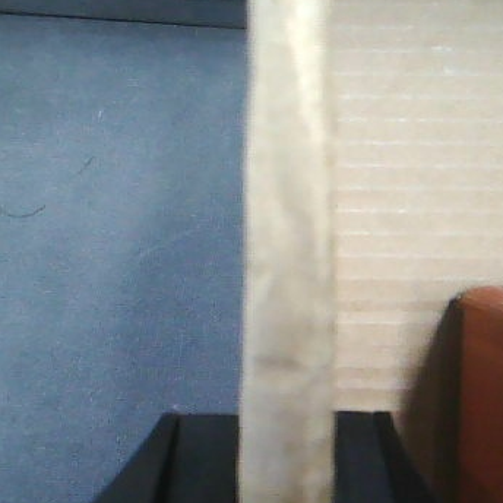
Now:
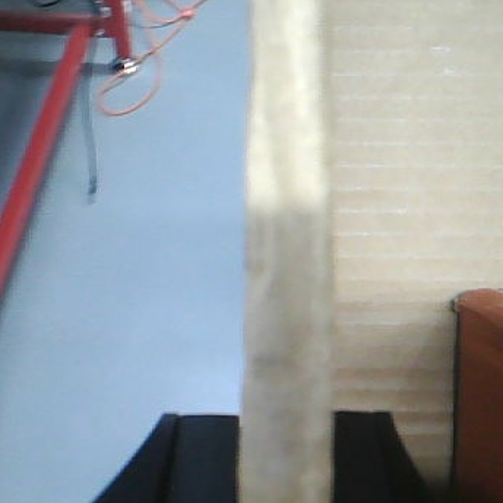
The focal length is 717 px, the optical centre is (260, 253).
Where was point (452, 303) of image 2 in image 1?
[454, 301]
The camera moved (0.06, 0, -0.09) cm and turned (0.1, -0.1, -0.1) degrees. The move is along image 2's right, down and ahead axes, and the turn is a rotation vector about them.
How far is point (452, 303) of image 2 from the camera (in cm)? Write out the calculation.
Same point in image 1: (454, 301)
Lens distortion: small
Without the rotation = (454, 301) rotated by (-0.1, 0.1, 0.1) degrees = (455, 303)
Parallax in x = 455 − 452 = 3 px, too small to triangulate
Depth ≈ 25.9 cm
